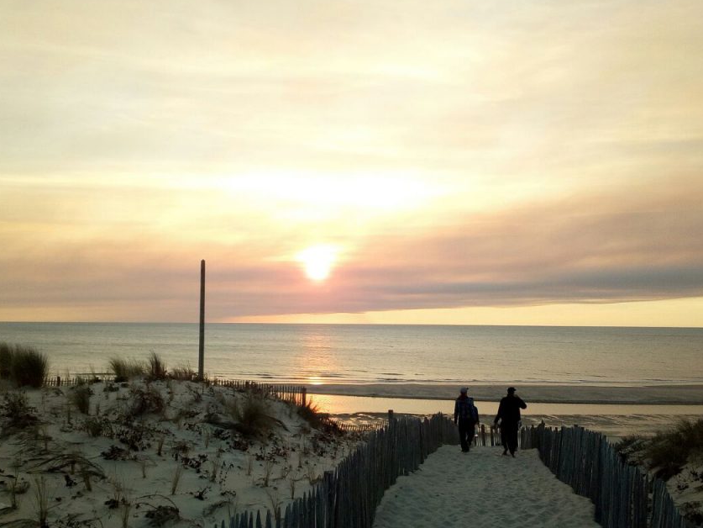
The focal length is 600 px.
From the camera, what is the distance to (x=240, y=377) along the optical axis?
47522 mm

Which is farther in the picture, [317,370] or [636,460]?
[317,370]

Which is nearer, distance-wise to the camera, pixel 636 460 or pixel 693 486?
pixel 693 486

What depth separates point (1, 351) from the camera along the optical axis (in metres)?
14.1

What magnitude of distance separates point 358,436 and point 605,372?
155ft

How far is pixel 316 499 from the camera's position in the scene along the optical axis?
17.5 ft

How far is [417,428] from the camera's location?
13.0 m

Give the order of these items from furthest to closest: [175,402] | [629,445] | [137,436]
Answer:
[629,445]
[175,402]
[137,436]

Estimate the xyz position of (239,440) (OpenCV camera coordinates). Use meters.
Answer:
(-2.13, 3.35, 11.19)

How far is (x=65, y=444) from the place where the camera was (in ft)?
29.0

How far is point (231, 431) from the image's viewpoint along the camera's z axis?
38.1ft

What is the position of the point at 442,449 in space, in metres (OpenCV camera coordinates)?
(2.41, 4.96, 15.91)

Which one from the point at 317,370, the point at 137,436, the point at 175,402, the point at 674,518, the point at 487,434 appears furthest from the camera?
the point at 317,370

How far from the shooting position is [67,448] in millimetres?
8684

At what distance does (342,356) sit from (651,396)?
4200 centimetres

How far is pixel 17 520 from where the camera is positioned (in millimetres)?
6272

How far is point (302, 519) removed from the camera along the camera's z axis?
4.94 metres

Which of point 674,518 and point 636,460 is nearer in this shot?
point 674,518

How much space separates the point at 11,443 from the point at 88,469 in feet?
4.77

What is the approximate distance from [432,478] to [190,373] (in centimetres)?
704

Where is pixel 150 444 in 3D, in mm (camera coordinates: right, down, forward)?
(-3322, 2988, 9686)

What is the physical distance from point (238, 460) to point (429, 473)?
4.26m

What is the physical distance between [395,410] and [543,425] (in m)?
16.8
